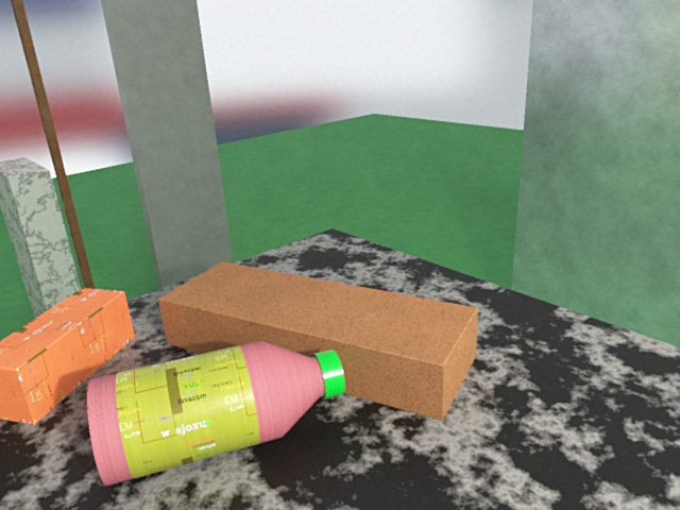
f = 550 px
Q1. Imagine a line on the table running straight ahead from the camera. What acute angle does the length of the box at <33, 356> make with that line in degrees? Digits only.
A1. 17

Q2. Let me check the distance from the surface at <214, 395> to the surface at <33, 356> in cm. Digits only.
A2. 15.1

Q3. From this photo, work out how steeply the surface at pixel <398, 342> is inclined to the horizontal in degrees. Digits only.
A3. 0

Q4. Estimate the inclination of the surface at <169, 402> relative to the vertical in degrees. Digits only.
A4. 47

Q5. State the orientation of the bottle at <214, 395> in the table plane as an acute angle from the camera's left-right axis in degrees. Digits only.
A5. 20

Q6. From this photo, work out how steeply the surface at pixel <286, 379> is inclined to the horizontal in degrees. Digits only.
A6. 56

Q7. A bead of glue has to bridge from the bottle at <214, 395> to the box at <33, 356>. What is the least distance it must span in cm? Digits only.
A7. 6.3

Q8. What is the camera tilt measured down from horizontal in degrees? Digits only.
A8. 23

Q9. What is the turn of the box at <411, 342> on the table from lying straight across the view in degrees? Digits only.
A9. 28

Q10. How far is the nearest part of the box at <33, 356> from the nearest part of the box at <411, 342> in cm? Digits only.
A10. 3.5

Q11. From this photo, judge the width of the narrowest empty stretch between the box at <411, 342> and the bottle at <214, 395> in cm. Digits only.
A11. 0.6

